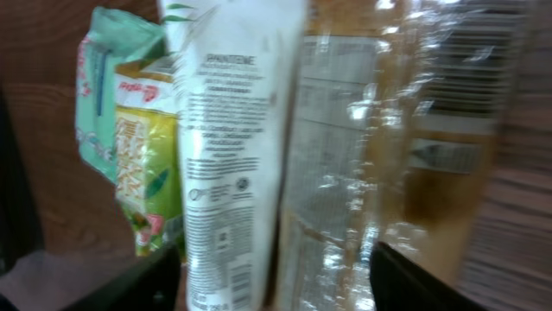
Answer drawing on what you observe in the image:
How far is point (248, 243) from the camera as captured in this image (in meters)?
0.156

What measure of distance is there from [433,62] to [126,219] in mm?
281

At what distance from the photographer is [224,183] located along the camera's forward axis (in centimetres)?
14.2

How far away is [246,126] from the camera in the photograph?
138 mm

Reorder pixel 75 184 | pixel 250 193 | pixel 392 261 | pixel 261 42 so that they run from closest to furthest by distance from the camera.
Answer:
pixel 392 261 → pixel 261 42 → pixel 250 193 → pixel 75 184

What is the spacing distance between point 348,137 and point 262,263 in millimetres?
96

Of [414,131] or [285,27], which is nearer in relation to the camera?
[414,131]

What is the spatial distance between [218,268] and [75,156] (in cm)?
24.3

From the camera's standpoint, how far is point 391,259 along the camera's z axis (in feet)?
0.256

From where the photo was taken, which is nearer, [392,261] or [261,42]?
[392,261]

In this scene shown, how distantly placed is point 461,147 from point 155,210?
0.511 feet

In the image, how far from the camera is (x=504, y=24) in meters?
0.083

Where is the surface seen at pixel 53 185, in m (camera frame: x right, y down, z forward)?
(-0.274, 0.037, 0.340)

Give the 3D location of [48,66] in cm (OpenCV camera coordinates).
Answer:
(-23.6, -9.2, 28.6)

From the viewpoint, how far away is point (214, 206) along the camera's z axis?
142mm

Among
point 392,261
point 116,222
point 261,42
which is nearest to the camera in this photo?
point 392,261

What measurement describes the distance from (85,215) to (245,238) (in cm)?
25.6

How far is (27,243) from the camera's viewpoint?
379mm

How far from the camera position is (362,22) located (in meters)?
0.095

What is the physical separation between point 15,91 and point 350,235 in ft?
1.416

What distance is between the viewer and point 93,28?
206 millimetres

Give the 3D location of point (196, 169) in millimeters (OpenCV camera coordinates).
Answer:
(-39, 7, 137)

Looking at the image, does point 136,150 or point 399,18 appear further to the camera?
point 136,150
